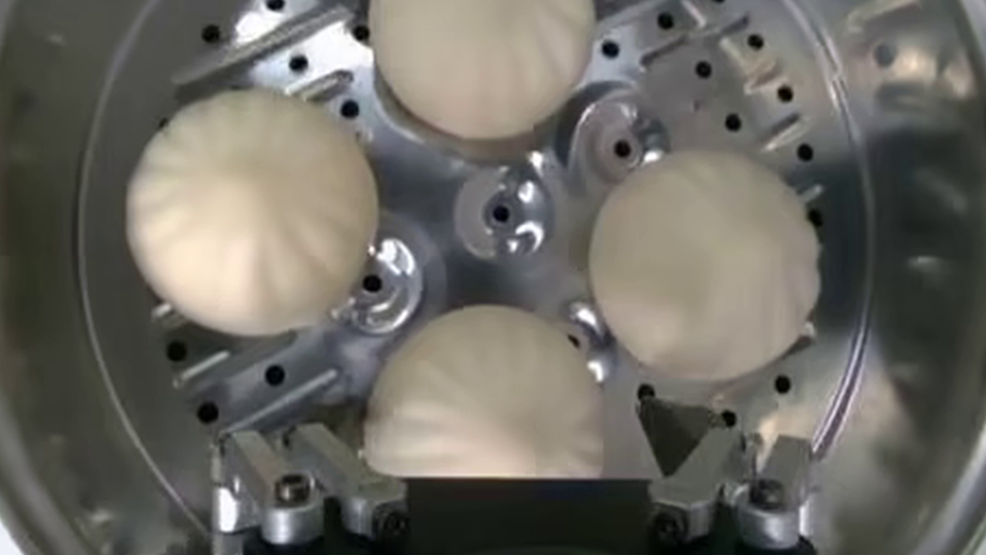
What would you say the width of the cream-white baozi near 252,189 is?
0.074 metres.

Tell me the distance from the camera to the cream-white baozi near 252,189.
0.203 metres.

